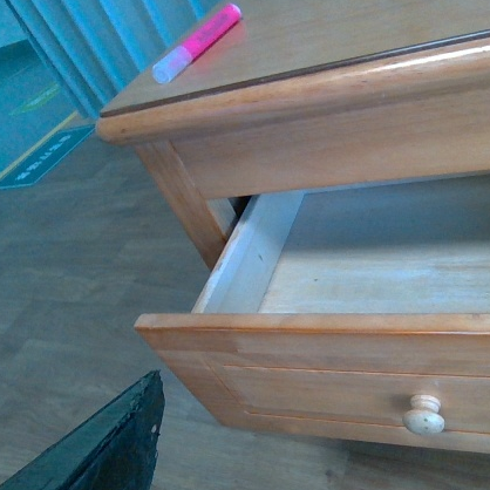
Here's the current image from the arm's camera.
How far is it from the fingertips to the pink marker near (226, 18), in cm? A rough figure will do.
It measures 40 centimetres.
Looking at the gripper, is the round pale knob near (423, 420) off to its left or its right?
Right, as far as I can tell.
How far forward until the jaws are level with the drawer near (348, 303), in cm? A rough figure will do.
The drawer near (348, 303) is 27 centimetres ahead.
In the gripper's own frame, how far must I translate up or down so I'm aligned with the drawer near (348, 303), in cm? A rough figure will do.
For the arm to point straight at the drawer near (348, 303), its up/down shift in the gripper frame is 15 centimetres down.
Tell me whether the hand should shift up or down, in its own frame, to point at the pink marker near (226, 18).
In the gripper's own frame, the vertical direction toward the pink marker near (226, 18) is up.
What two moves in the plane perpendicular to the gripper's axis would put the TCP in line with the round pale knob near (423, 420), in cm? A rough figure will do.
It's 6 centimetres right and 14 centimetres down in the gripper's frame.
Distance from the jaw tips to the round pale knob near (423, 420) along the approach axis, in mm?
About 117 millimetres, forward only.
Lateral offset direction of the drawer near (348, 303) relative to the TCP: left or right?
Should be right.
